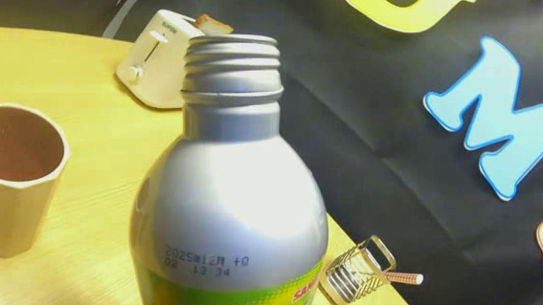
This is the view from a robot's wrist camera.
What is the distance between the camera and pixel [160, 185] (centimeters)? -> Approximately 8.2 centimeters.
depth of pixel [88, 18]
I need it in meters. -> Approximately 0.834 meters.
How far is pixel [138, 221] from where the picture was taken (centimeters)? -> Approximately 8.3 centimeters.
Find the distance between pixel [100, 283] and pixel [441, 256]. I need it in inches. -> Approximately 28.4 inches.
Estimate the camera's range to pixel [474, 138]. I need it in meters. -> Approximately 0.610 meters.
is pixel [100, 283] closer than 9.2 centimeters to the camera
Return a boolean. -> False
